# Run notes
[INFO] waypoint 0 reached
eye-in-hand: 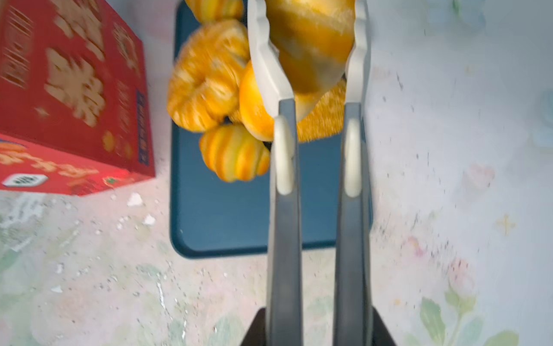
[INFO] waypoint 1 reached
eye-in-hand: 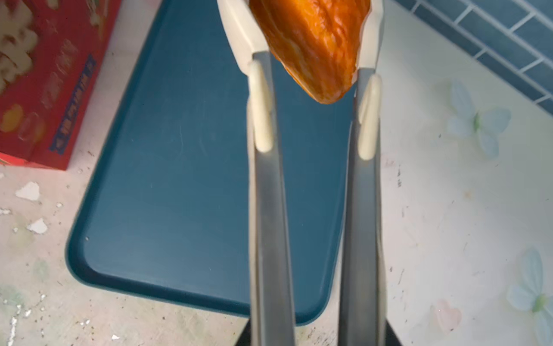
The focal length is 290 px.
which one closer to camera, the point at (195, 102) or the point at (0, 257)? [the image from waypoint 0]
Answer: The point at (195, 102)
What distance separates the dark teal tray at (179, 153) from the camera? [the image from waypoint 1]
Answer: 0.345 m
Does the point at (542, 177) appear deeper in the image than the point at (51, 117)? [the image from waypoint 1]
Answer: Yes
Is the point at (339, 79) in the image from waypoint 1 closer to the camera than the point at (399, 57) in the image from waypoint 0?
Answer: Yes
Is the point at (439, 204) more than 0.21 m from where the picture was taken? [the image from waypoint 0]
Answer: Yes
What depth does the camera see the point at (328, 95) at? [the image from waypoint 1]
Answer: 0.126 m
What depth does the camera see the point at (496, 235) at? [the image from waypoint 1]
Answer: 0.369 m
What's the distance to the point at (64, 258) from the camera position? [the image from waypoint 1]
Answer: 0.327 m
